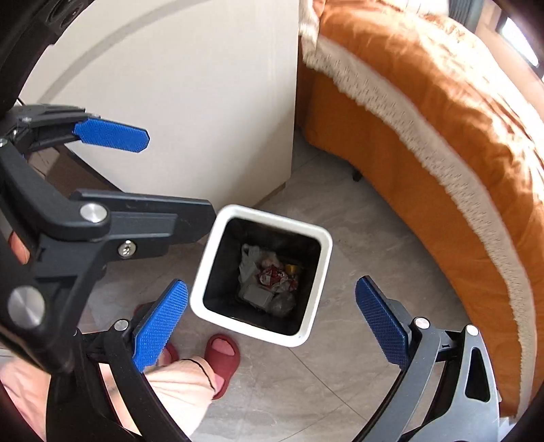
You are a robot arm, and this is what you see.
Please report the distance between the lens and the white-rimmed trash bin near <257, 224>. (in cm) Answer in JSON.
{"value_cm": 38.2}
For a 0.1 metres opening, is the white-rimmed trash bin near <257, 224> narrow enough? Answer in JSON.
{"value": false}
